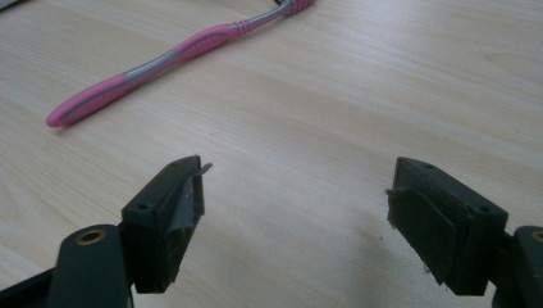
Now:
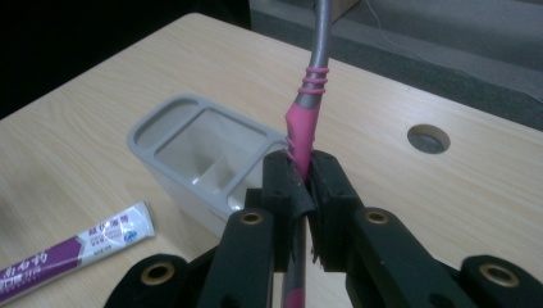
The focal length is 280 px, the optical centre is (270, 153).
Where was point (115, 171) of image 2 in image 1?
out of view
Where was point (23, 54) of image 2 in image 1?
out of view
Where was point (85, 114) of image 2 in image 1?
out of view
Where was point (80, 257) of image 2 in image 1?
out of view
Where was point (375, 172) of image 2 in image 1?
out of view
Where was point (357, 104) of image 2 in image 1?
out of view
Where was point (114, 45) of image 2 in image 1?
out of view
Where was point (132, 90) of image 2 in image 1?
out of view
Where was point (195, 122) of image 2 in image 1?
out of view
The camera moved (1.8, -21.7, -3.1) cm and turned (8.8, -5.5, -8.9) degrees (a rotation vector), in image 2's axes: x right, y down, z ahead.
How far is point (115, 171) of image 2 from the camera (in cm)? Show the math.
In image 1: out of view, so can't triangulate
Estimated depth ≈ 35.7 cm
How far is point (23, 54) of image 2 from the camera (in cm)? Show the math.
In image 1: out of view, so can't triangulate
Estimated depth ≈ 61.4 cm
